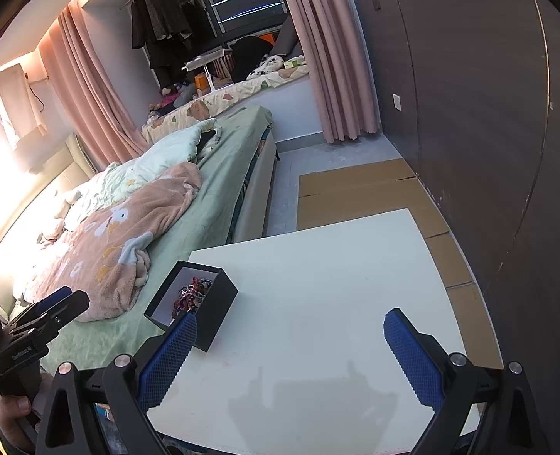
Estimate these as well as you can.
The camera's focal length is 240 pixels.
How far does the spot at column 230, row 53 sit from the spot at column 183, row 57 in metres?
About 0.73 m.
Please tell me the depth of the spot at column 183, row 57 as seen from the camera. Give it in metres.
About 1.87 m.
Say whether the spot at column 360, row 284 sits closer to the lens than the spot at column 366, row 341 does. Yes or no?
No.
